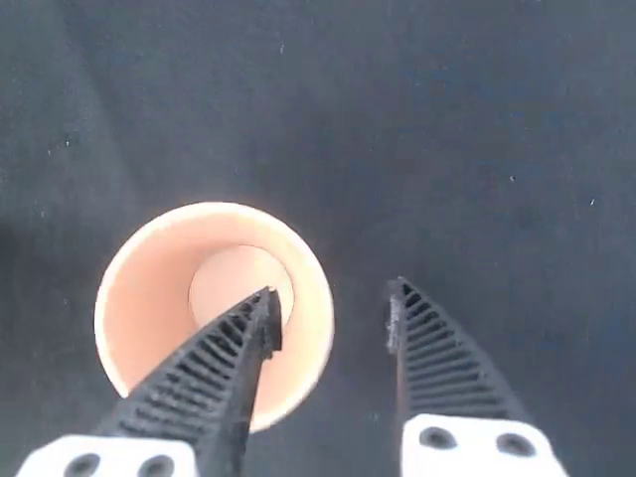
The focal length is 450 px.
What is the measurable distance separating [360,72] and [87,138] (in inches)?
5.96

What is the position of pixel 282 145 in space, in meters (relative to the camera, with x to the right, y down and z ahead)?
(-0.016, -0.048, 0.247)

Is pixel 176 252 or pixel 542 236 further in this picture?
pixel 542 236

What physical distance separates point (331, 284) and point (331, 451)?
0.09 m

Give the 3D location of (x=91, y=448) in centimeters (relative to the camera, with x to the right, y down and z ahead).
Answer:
(-3.6, 3.6, 7.4)

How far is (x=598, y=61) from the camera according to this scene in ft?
0.83

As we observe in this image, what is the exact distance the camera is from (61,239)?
0.24 meters

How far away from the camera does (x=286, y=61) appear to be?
0.25 metres

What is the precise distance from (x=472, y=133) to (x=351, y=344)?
0.440 ft

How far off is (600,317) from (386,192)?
0.453 feet

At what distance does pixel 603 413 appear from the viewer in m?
0.25

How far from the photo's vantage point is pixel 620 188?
253mm

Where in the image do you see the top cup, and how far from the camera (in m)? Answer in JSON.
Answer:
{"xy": [169, 299], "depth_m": 0.203}

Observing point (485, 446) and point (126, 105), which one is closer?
point (485, 446)

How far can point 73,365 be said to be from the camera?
24.0cm

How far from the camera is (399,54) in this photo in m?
0.25

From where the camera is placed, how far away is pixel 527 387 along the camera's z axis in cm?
25.0

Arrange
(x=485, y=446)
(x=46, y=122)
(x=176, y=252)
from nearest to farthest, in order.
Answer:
(x=485, y=446) → (x=176, y=252) → (x=46, y=122)
